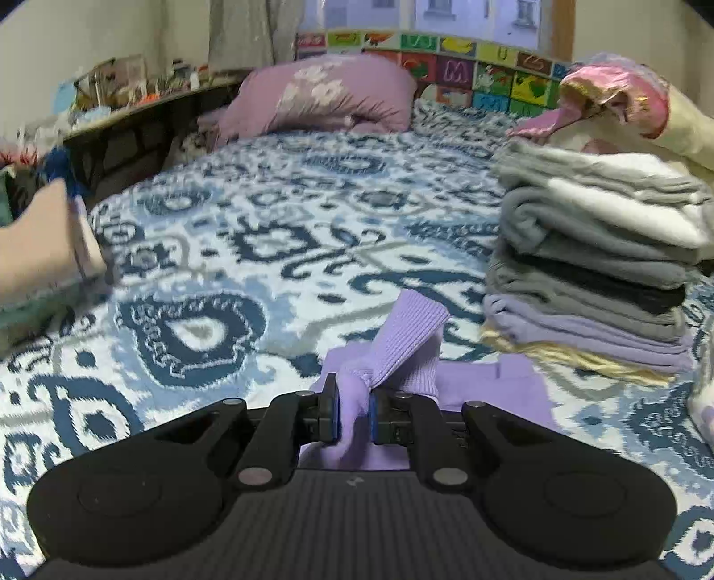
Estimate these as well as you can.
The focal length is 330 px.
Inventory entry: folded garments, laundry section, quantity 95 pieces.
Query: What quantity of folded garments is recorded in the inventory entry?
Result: The recorded quantity is 95 pieces.
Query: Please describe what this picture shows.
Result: A black two-jawed gripper holds part of a lilac garment above a bed with a blue-and-white patterned cover, with stacked folded clothes to the right and a pillow and a cluttered surface in the background.
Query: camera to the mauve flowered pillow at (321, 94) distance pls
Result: 87.4 centimeters.
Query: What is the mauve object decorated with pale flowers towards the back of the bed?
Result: It is a pillow.
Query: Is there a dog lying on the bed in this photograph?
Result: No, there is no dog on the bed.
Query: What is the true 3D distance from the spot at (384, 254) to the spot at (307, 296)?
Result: The distance is about 12.6 centimeters.
